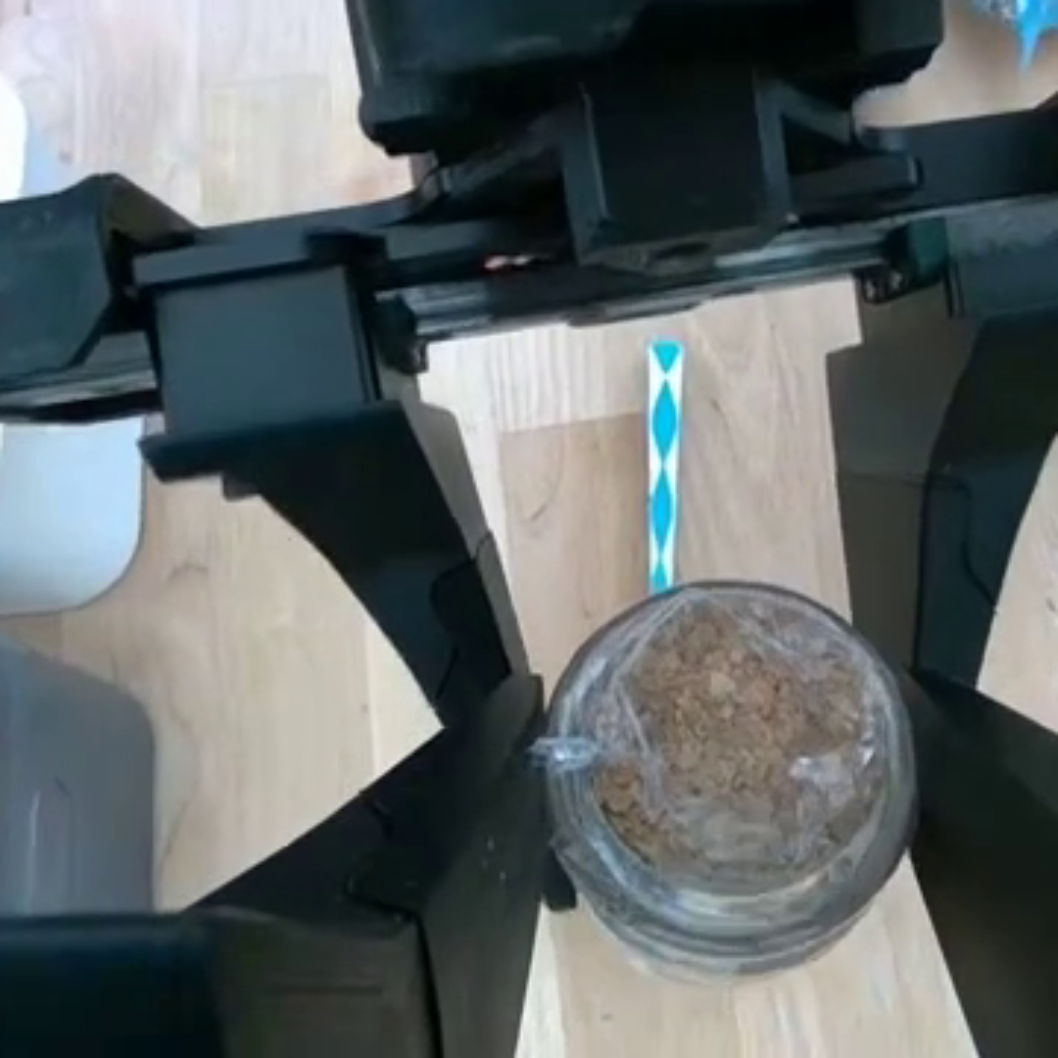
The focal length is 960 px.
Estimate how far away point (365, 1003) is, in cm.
5.1
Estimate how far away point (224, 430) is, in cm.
10.4
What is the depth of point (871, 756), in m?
0.098
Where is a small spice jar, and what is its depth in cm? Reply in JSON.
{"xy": [724, 750], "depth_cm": 10.0}
